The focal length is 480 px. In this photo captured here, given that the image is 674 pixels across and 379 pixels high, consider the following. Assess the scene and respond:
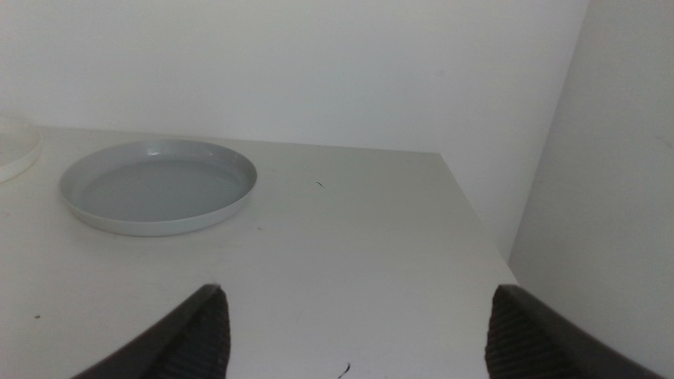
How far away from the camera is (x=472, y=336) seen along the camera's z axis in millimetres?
354

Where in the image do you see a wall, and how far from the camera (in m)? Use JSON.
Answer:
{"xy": [600, 211], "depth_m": 0.559}

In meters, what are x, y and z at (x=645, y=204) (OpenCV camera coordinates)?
(0.315, 0.017, 0.490)

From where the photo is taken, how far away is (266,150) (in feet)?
2.06

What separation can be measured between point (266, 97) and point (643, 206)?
1.476 ft

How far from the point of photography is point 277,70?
60.7cm

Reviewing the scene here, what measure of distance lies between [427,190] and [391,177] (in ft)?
0.16

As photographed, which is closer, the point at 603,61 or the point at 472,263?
the point at 472,263

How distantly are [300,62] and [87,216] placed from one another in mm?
313

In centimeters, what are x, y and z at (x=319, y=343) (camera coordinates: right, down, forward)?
(-1.2, 10.8, 33.2)

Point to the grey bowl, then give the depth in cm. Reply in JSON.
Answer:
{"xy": [158, 188], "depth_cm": 49.7}

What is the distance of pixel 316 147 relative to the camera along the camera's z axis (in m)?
0.65

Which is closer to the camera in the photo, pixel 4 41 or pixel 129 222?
pixel 129 222

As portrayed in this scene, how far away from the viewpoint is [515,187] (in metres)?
0.72

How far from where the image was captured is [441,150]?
2.224 ft

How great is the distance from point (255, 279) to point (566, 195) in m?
0.45

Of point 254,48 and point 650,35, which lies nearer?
point 650,35

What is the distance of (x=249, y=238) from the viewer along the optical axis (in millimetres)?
437

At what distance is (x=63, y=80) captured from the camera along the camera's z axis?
1.977 ft
